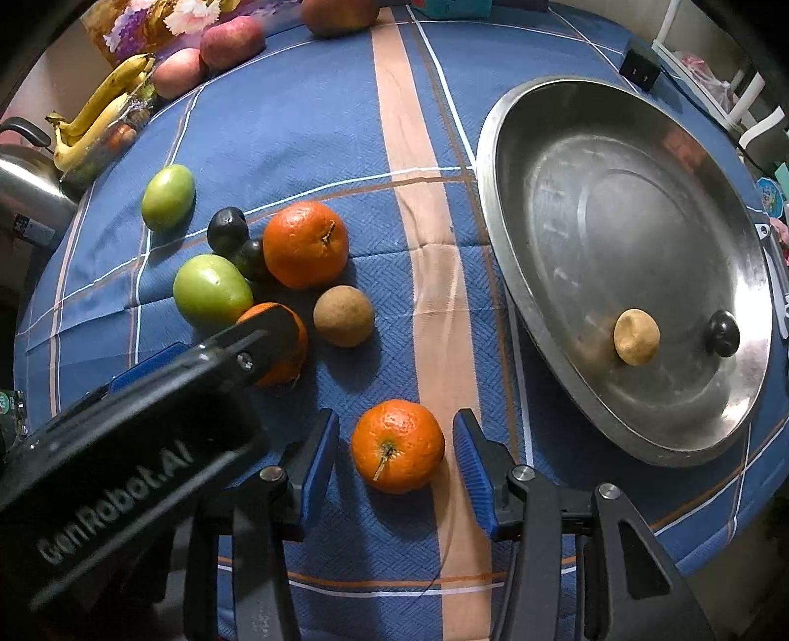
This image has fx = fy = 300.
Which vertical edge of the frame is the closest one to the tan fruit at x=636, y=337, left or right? right
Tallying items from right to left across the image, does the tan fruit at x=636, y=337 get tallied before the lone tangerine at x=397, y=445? yes
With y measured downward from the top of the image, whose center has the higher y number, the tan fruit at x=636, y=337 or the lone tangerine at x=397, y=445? the lone tangerine
